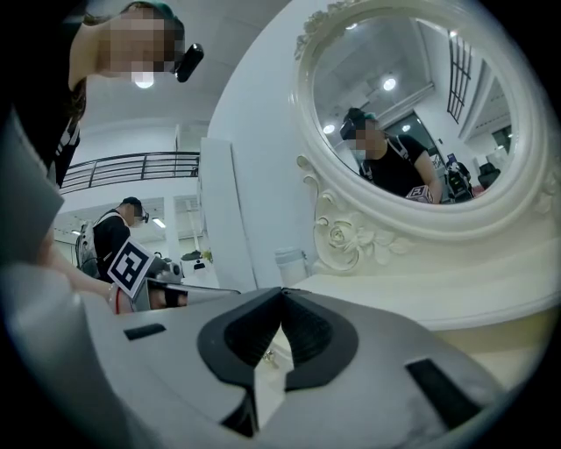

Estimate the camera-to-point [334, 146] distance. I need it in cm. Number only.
28
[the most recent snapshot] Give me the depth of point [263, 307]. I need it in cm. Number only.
8
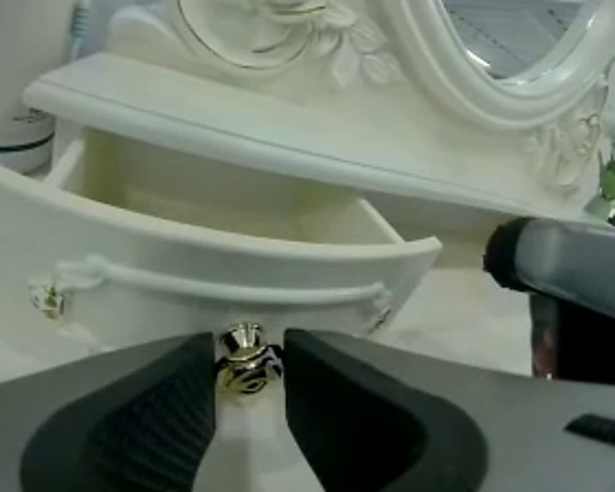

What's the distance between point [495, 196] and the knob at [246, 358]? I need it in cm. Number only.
23
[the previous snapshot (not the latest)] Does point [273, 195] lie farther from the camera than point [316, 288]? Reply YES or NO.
YES.
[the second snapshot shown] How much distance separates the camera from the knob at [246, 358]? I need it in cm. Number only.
11
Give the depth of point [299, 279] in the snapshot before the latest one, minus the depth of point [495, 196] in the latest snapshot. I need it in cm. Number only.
12
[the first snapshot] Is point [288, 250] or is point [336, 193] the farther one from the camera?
point [288, 250]
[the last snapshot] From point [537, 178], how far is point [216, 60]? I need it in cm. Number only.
48
